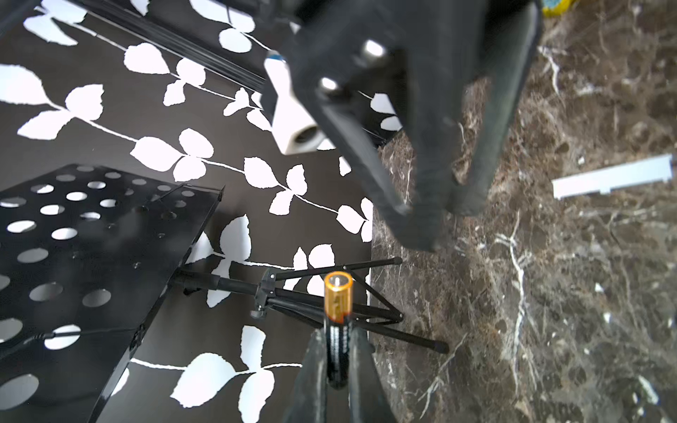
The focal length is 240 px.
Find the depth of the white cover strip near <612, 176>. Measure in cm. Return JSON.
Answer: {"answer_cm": 28}
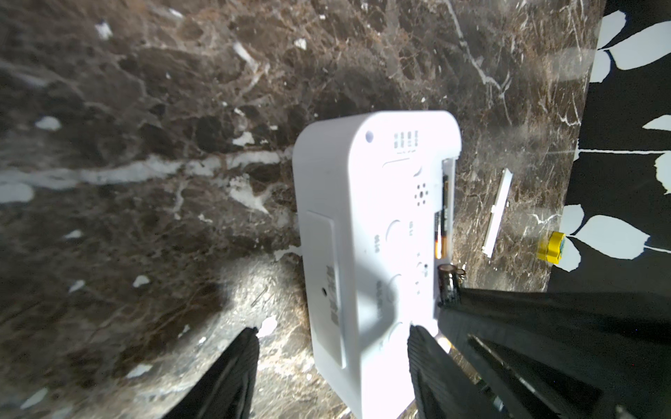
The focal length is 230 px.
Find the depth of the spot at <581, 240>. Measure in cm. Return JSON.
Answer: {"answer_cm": 51}
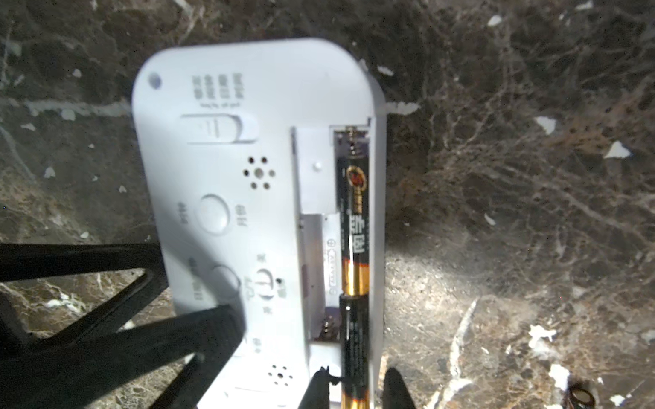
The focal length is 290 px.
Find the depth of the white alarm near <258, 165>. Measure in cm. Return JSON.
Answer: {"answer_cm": 9}
